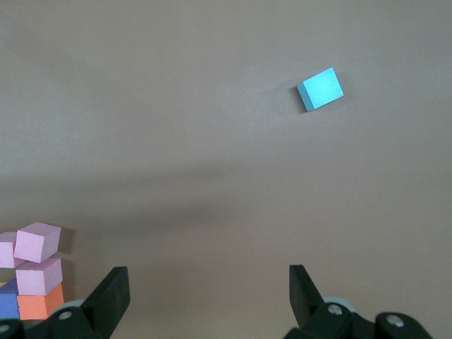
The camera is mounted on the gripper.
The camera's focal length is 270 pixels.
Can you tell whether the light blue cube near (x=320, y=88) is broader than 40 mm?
Yes.

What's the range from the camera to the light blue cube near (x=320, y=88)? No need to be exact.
525 mm or so.

